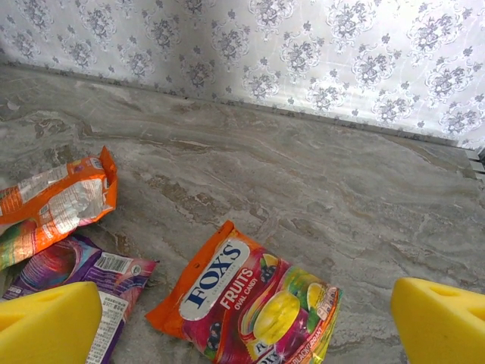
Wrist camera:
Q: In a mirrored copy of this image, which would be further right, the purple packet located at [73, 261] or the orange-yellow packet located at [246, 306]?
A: The purple packet
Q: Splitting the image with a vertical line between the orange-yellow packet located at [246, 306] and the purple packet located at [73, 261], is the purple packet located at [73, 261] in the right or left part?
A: Left
